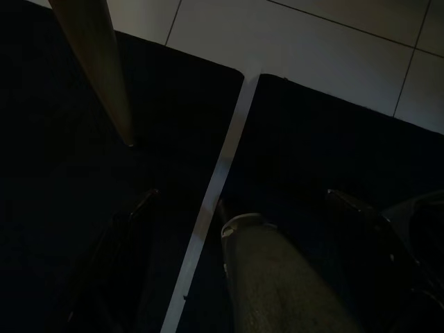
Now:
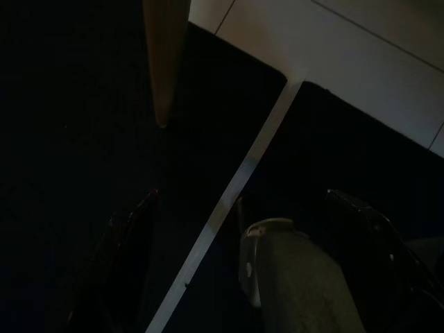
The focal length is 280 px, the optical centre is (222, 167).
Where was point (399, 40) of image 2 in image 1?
[344, 18]
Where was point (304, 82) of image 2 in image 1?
[261, 75]
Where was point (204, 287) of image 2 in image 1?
[203, 295]
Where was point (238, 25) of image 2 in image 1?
[186, 33]
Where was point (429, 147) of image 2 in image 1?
[394, 114]
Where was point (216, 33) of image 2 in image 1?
[166, 44]
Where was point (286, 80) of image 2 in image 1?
[244, 77]
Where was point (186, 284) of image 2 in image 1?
[185, 297]
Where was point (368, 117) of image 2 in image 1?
[329, 97]
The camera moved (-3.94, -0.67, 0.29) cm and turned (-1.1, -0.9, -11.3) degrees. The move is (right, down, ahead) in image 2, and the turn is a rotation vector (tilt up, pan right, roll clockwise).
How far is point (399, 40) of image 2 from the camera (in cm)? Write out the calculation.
Same point in image 1: (344, 18)
Lens distortion: small
Without the rotation = (344, 18) rotated by (1.1, 0.9, 11.3) degrees = (378, 38)
Parallax in x = 378 - 399 = -21 px
Pixels from centre = 378 - 222 = 156 px
Depth = (focal length * move right - pixels from centre * move ahead) / parallax = (280 * (-3.94) - 156 * 0.29) / (-21) = (-1103.2 - 45.24) / (-21) = -1148.44 / (-21) = 54.7 cm
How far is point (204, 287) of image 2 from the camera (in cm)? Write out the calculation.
Same point in image 1: (203, 295)
Lens distortion: small
Without the rotation = (203, 295) rotated by (1.1, 0.9, 11.3) degrees = (184, 283)
Parallax in x = 184 - 204 = -20 px
Pixels from centre = 184 - 222 = -38 px
Depth = (focal length * move right - pixels from centre * move ahead) / parallax = (280 * (-3.94) - (-38) * 0.29) / (-20) = (-1103.2 - (-11.02)) / (-20) = -1092.18 / (-20) = 54.6 cm
